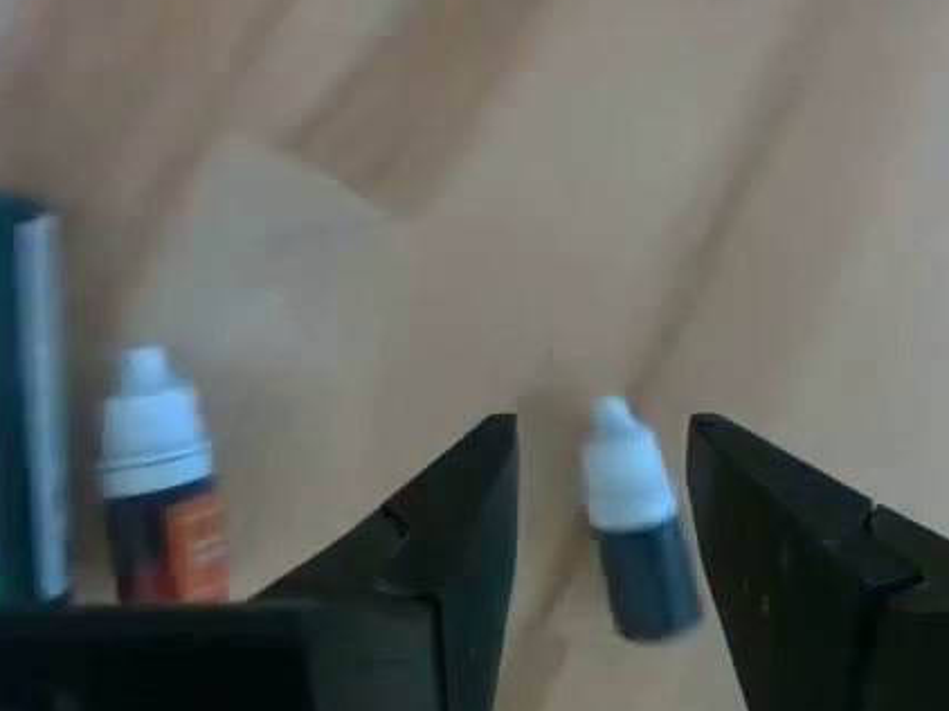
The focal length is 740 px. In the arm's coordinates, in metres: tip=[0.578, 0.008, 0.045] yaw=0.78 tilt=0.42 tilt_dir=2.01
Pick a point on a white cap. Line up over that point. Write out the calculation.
White cap: at (630, 500)
Spot straight below the gripper: (567, 427)
Offset right in the picture ~ 0.009 m
Offset up in the picture ~ -0.012 m
Picture right, in the arm's axes = (cos(yaw), sin(yaw)) = (cos(0.78), sin(0.78)) = (0.711, 0.703)
Picture up, in the arm's axes = (-sin(yaw), cos(yaw)) = (-0.703, 0.711)
Move = offset right * picture right + offset up * picture up = 0.009 * (0.711, 0.703) + (-0.012) * (-0.703, 0.711) = (0.015, -0.002) m
Goal = tip + move = (0.578, 0.008) + (0.015, -0.002) = (0.593, 0.006) m
Distance to move = sqrt(0.015**2 + (-0.002)**2) = 0.015 m
Lined up to begin with (within 0.02 m)? 0.015 < 0.02, so yes
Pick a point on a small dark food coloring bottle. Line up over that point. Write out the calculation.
Small dark food coloring bottle: at (156, 466)
Spot straight below the gripper: (567, 427)
Offset right in the picture ~ -0.076 m
Offset up in the picture ~ -0.005 m
Picture right, in the arm's axes = (cos(yaw), sin(yaw)) = (cos(0.78), sin(0.78)) = (0.711, 0.703)
Picture up, in the arm's axes = (-sin(yaw), cos(yaw)) = (-0.703, 0.711)
Move = offset right * picture right + offset up * picture up = -0.076 * (0.711, 0.703) + (-0.005) * (-0.703, 0.711) = (-0.051, -0.057) m
Goal = tip + move = (0.578, 0.008) + (-0.051, -0.057) = (0.527, -0.049) m
Distance to move = sqrt((-0.051)**2 + (-0.057)**2) = 0.076 m
Lined up to begin with (within 0.02 m)? 0.076 >= 0.02, so no
